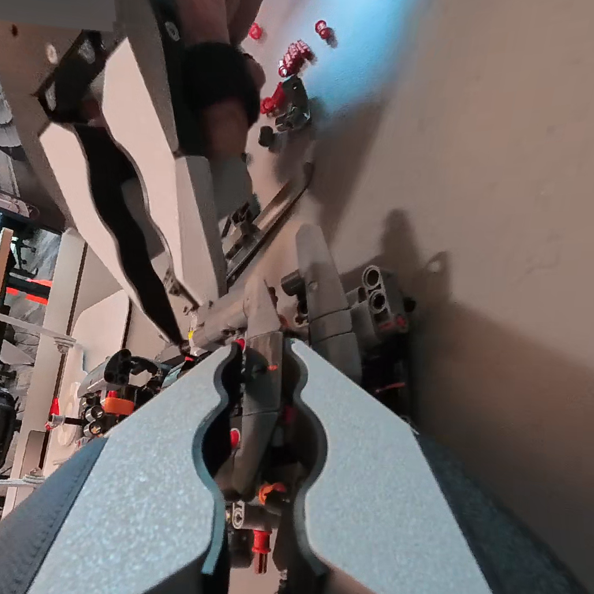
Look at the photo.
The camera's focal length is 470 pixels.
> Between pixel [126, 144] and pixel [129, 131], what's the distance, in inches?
0.2 in
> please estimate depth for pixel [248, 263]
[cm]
26.2 cm
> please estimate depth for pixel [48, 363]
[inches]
22.8 in
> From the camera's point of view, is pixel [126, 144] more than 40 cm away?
no
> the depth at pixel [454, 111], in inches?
7.3 in
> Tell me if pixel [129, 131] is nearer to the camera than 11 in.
yes
